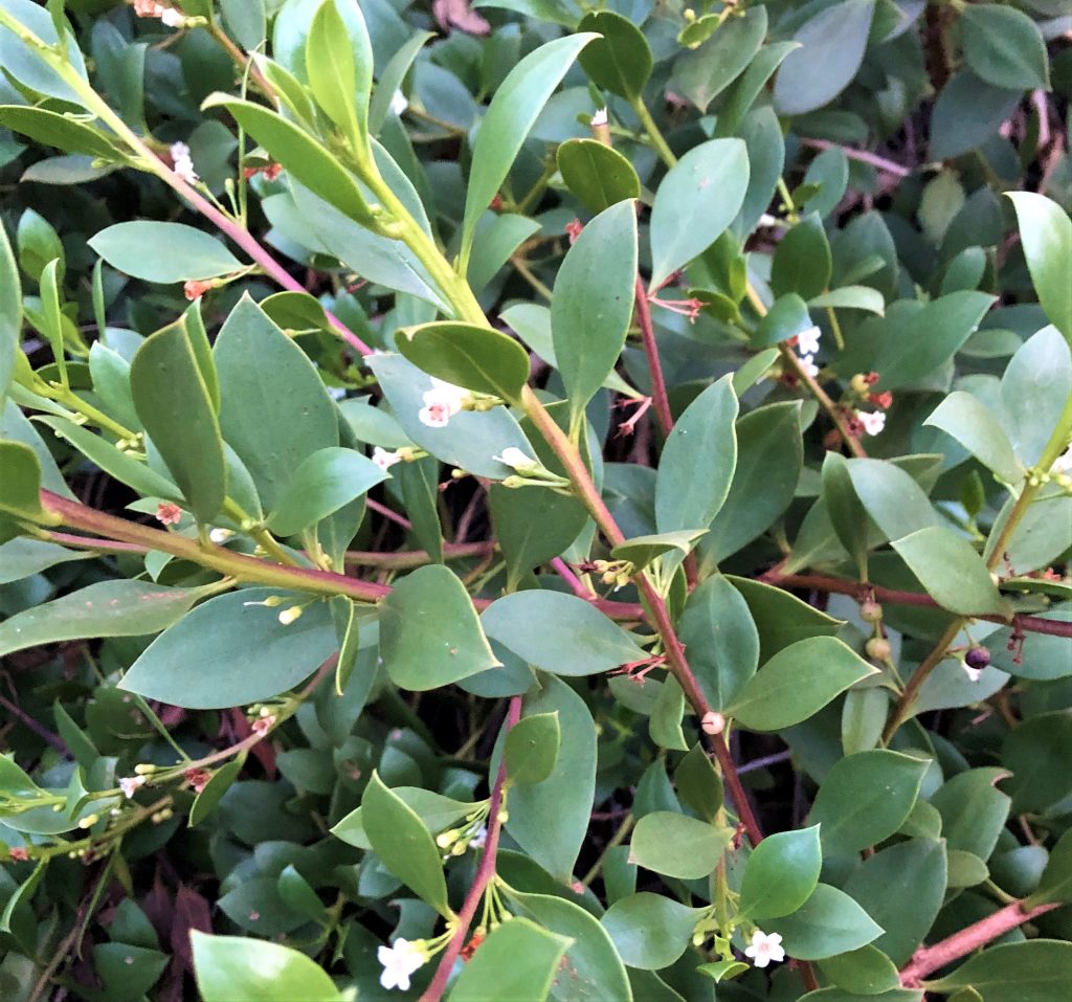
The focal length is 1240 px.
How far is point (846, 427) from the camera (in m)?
0.322
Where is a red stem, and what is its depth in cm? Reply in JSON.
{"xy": [653, 360], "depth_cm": 27.6}
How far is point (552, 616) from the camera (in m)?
0.238
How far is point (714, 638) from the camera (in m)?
0.249
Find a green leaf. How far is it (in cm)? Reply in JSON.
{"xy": [514, 124], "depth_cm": 21.0}
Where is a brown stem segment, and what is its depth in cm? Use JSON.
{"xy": [969, 940], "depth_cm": 26.5}
